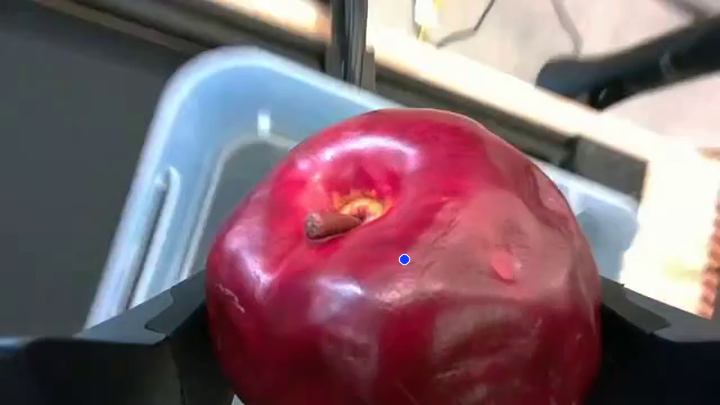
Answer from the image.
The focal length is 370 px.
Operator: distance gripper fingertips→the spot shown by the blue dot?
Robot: Around 5.1 cm to the spot shown by the blue dot.
